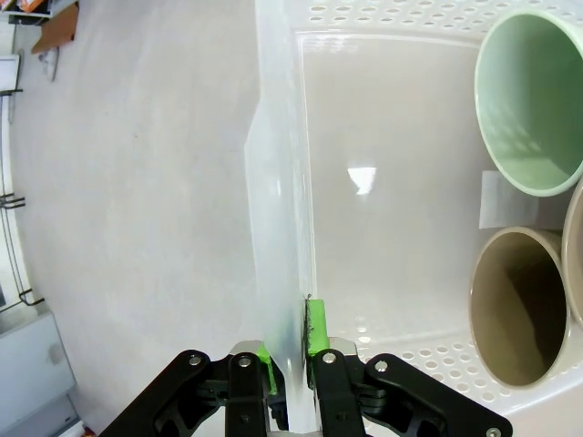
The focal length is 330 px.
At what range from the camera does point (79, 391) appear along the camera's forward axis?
9.574ft

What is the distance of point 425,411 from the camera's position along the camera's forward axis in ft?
0.26

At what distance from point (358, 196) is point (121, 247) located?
1880mm

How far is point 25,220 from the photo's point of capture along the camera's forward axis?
2.41 m

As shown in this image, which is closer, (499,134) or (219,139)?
(499,134)

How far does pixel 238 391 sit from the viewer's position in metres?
0.09

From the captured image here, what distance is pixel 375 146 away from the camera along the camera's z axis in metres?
0.24

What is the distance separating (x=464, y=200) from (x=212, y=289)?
147.0cm

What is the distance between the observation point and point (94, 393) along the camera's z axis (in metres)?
2.72

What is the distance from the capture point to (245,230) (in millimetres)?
1407

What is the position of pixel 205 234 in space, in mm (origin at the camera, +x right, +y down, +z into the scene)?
(-397, 52, 1504)

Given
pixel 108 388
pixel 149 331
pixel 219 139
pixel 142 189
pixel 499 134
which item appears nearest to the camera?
pixel 499 134

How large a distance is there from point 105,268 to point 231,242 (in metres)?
1.09

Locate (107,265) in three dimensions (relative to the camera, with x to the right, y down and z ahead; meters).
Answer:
(-1.191, 0.274, 1.905)

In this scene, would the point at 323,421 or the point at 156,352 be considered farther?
the point at 156,352

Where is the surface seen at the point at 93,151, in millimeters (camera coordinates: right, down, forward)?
(-1192, -433, 1718)

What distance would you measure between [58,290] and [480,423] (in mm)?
3183

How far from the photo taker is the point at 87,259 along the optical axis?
2002mm

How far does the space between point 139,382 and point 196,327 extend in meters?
1.04

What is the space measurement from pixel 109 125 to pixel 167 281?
94.0 cm

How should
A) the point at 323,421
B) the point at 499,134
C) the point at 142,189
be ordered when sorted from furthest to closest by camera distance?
the point at 142,189, the point at 499,134, the point at 323,421

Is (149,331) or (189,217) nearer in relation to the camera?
(189,217)

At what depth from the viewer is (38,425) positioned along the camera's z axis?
8.479 feet
